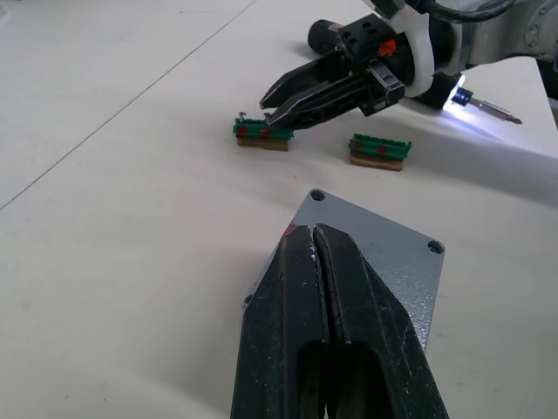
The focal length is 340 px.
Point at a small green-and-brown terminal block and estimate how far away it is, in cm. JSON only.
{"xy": [370, 152], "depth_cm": 26.1}
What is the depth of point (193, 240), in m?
0.20
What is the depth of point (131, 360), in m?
0.16
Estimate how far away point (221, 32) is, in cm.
39.0
